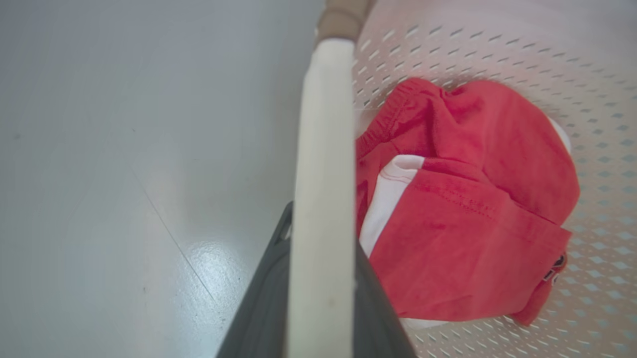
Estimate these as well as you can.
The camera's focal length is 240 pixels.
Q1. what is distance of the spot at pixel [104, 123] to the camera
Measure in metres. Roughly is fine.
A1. 0.18 meters

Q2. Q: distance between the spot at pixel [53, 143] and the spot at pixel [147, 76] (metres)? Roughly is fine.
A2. 0.09 meters

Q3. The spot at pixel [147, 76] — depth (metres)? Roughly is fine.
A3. 0.19 meters

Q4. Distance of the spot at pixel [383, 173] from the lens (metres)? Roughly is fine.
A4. 0.15 meters

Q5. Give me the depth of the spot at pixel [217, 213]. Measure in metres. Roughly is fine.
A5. 0.19 meters

